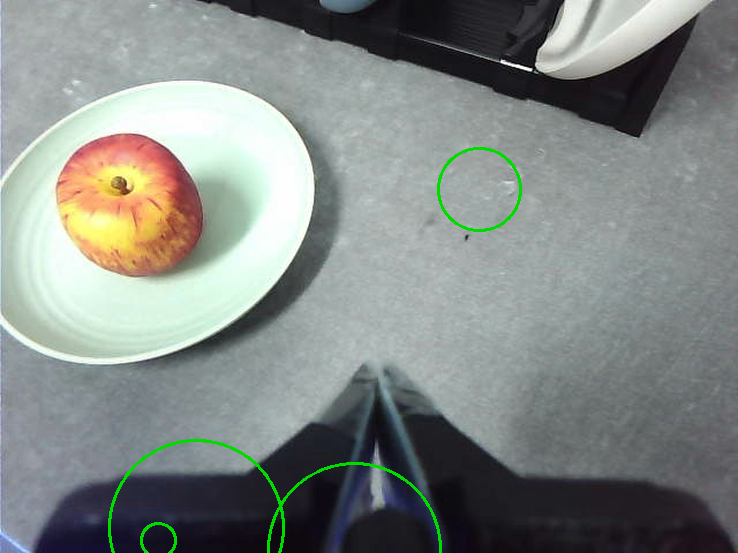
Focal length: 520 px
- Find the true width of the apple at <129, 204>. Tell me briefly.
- That'd be about 6.4 cm.
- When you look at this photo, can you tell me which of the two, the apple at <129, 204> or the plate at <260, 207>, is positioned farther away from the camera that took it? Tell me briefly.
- That would be the plate.
